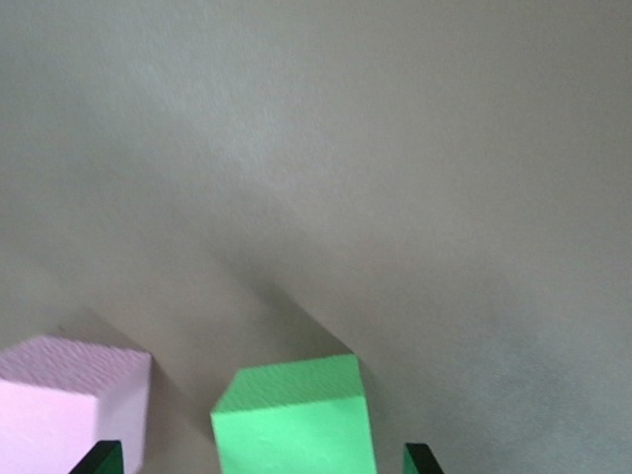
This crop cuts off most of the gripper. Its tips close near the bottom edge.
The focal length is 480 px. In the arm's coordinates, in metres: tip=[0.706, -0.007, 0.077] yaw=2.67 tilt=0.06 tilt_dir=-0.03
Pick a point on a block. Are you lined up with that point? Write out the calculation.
Block: pixel (290, 422)
Where the gripper would land: (266, 452)
Offset right in the picture ≈ 0.008 m
Offset up in the picture ≈ 0.014 m
Picture right, in the arm's axes = (cos(yaw), sin(yaw)) = (cos(2.67), sin(2.67)) = (-0.891, 0.454)
Picture up, in the arm's axes = (-sin(yaw), cos(yaw)) = (-0.454, -0.891)
Move = offset right * picture right + offset up * picture up = 0.008 * (-0.891, 0.454) + 0.014 * (-0.454, -0.891) = (-0.013, -0.009) m
New position = tip + move = (0.706, -0.007) + (-0.013, -0.009) = (0.693, -0.016) m
Distance to move = sqrt((-0.013)^2 + (-0.009)^2) = 0.016 m
Lined up (within 0.02 m)? 0.016 < 0.02, so yes
